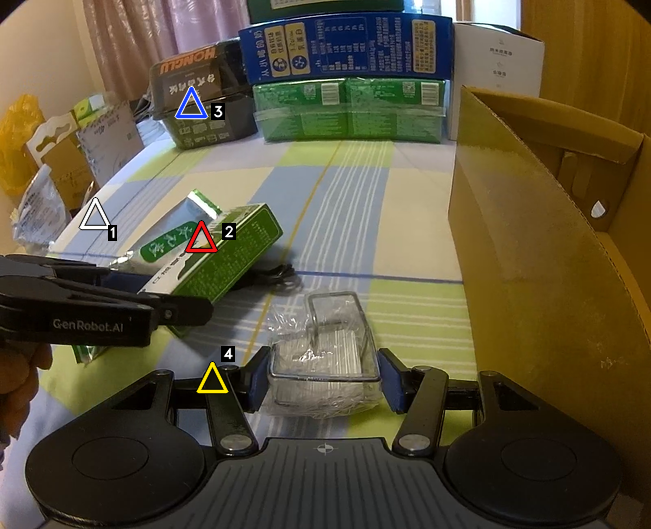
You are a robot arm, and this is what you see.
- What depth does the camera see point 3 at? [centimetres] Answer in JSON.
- {"value_cm": 38.3}
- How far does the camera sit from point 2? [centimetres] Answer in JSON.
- {"value_cm": 22.1}
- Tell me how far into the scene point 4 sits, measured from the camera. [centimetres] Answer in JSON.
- {"value_cm": 9.1}
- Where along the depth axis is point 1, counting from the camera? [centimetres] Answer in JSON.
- {"value_cm": 38.3}
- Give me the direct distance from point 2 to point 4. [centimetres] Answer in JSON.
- {"value_cm": 15.7}
